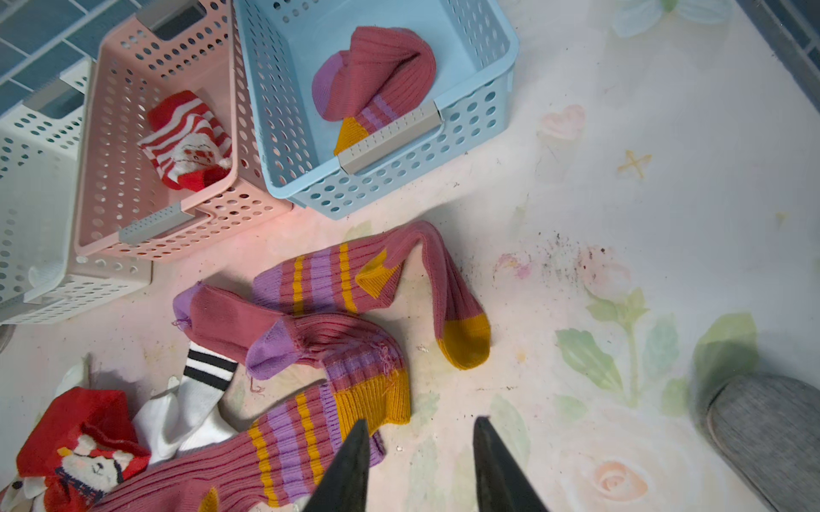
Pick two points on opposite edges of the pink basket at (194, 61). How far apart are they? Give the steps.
Actual size ≈ 29.7 cm
Edge pixels: (121, 24), (191, 251)
Apparent size = √((191 − 121)² + (251 − 24)²) = 238 px
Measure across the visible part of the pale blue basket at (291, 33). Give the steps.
Actual size ≈ 22.8 cm
Edge pixels: (253, 109), (508, 109)
Apparent size = 508 − 253 = 255 px
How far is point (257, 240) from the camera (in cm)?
34.4
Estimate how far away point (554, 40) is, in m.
0.29
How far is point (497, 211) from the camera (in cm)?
26.6
